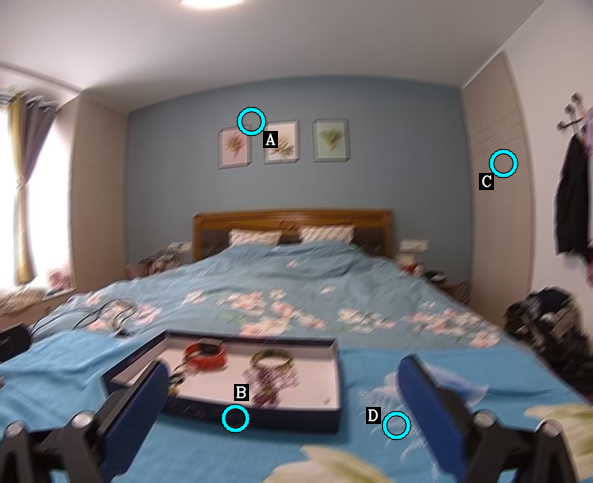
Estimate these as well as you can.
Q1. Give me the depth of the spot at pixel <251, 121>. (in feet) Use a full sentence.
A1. The spot at pixel <251, 121> appears at a camera distance of 8.3 feet.

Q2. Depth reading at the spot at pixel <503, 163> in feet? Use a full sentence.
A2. Looking through the camera, the spot at pixel <503, 163> is about 5.7 feet away.

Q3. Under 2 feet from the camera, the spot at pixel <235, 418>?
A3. Yep.

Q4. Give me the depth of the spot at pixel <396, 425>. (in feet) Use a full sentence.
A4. The image puts the spot at pixel <396, 425> at a depth of 0.8 feet.

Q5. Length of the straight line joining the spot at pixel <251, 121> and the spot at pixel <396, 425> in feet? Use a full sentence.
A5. From the spot at pixel <251, 121> to the spot at pixel <396, 425> it is 9.0 feet.

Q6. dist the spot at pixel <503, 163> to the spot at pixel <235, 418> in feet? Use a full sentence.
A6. The real-world distance between the spot at pixel <503, 163> and the spot at pixel <235, 418> is approximately 8.0 feet.

